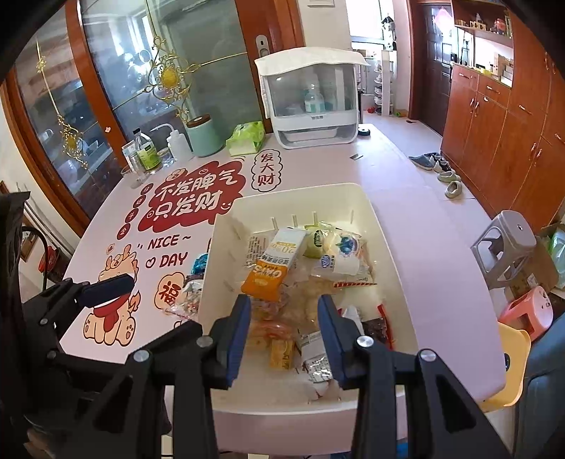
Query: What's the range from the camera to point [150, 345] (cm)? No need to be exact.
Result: 9cm
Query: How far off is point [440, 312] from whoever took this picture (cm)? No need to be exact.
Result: 25cm
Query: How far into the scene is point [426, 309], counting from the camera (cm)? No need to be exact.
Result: 26cm
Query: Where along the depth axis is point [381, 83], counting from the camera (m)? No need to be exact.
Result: 2.27m
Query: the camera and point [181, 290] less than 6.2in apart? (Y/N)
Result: N
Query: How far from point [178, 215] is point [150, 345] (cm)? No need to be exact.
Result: 47cm
